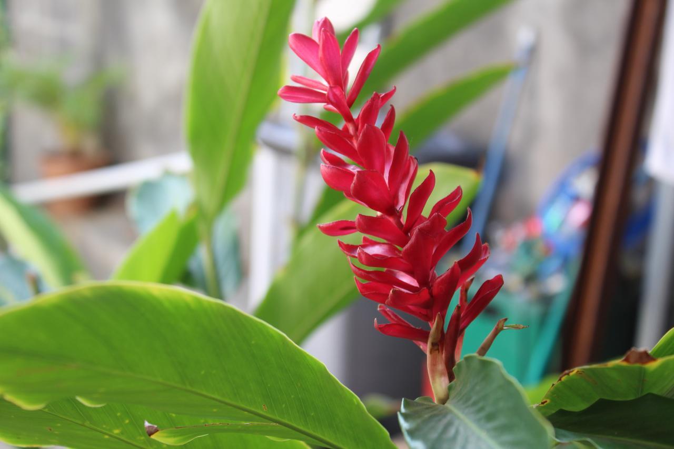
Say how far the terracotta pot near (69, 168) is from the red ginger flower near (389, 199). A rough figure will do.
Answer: 243 cm
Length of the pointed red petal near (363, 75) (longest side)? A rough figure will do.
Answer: 3 cm
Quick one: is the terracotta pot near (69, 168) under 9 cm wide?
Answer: no
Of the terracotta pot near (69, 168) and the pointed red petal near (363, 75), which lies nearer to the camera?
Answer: the pointed red petal
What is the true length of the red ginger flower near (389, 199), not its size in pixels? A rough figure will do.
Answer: 17 cm
